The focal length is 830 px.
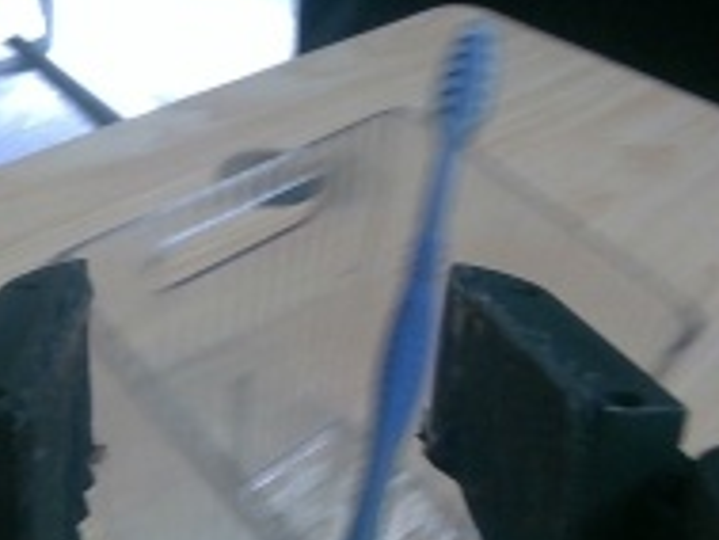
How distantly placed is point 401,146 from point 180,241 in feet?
0.254

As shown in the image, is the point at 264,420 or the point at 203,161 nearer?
the point at 264,420

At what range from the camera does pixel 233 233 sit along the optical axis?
0.198 metres

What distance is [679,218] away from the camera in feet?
1.388

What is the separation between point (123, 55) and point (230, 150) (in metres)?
1.496

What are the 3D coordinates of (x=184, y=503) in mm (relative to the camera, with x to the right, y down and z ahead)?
(-32, 43, 147)

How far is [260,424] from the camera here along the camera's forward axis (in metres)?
0.250

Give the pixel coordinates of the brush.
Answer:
(412, 363)

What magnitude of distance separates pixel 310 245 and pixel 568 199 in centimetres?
22.6

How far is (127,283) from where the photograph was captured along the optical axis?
0.177m

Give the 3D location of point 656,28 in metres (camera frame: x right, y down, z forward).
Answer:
(0.433, -0.362, 1.371)

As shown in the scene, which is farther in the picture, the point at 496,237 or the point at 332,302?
the point at 332,302

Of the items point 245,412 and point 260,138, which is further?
point 260,138

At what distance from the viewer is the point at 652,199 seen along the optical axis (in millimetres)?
432

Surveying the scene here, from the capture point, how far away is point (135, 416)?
0.147m

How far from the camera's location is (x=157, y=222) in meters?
0.176

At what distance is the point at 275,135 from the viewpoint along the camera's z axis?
431 mm

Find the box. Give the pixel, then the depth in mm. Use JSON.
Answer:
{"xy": [298, 344], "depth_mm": 244}

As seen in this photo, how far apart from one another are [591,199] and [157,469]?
0.318 metres
